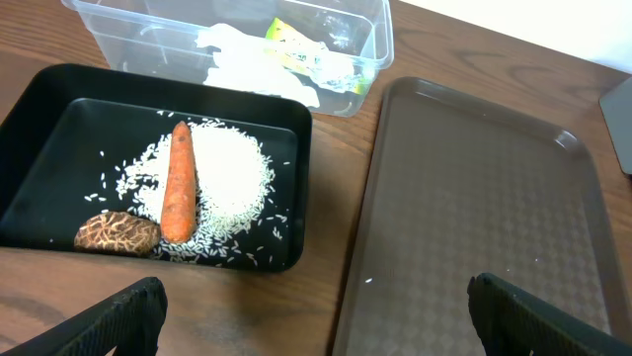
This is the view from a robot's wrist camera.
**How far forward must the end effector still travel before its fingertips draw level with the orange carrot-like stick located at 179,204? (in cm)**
Still 17.2 cm.

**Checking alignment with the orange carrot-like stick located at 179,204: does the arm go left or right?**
Hmm, left.

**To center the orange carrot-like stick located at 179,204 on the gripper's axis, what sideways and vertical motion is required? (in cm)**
Shift 12.2 cm to the left and 7.2 cm down.

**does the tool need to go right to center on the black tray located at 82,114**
nope

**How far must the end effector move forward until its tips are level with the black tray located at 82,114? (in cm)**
26.1 cm ahead.

